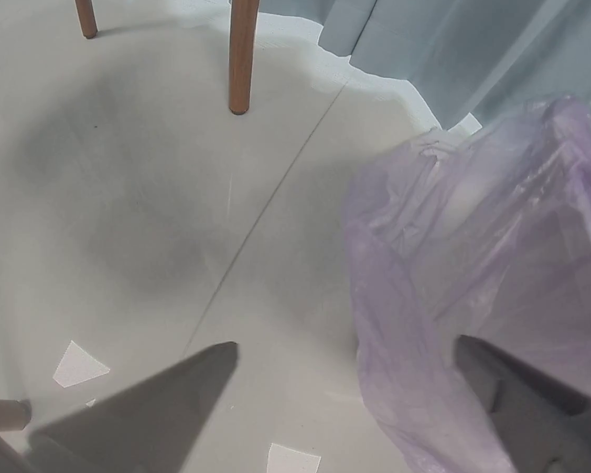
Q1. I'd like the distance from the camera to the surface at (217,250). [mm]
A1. 269

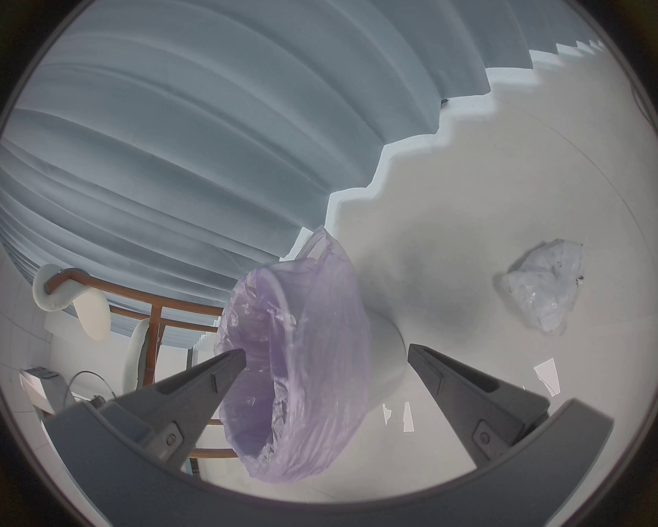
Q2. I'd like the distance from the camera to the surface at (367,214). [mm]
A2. 415

